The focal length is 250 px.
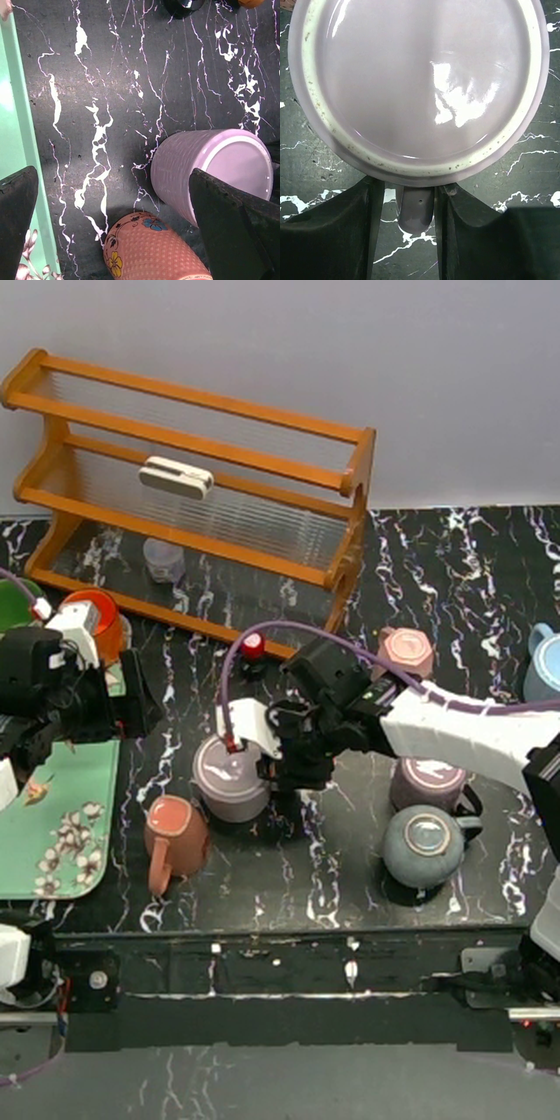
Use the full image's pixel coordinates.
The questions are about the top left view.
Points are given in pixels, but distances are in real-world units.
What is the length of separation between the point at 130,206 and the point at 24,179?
17.9 cm

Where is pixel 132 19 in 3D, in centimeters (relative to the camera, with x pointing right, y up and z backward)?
(-0.8, 12.9, -27.0)

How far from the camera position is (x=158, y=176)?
0.272m

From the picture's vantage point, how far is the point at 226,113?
1.103ft

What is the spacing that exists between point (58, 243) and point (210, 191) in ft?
0.644

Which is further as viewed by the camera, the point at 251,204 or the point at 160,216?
the point at 160,216

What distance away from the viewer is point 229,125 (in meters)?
0.340

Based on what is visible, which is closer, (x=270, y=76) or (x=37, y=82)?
(x=37, y=82)

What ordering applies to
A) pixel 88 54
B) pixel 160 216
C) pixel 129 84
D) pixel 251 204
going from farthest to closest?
pixel 160 216 → pixel 129 84 → pixel 88 54 → pixel 251 204

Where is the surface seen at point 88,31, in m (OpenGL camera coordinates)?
(-0.052, 0.109, -0.251)

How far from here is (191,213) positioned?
0.220m

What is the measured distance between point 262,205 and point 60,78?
20.9cm

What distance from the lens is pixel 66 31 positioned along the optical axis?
0.241m

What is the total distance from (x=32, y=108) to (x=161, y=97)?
0.461 feet

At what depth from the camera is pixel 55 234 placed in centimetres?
25.0

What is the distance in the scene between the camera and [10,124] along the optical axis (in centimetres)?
22.0

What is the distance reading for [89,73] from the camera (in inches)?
10.01

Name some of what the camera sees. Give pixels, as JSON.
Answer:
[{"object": "mug", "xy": [212, 169]}]
